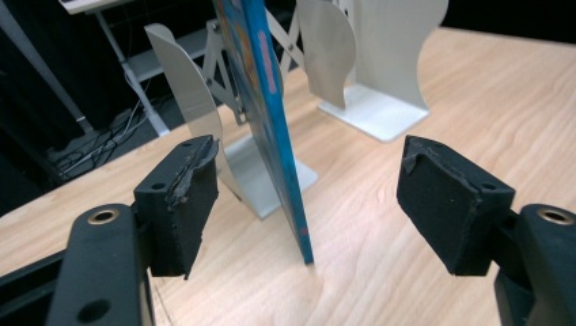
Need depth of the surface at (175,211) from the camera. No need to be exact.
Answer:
7 cm
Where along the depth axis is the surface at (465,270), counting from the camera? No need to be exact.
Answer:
8 cm
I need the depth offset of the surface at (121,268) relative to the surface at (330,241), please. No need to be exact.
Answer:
-22 cm
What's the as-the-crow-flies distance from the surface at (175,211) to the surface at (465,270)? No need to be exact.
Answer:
8 cm
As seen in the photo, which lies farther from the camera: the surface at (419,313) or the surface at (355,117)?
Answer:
The surface at (355,117)
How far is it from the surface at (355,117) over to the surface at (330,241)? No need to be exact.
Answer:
20 cm
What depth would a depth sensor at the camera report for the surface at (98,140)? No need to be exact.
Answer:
190 cm
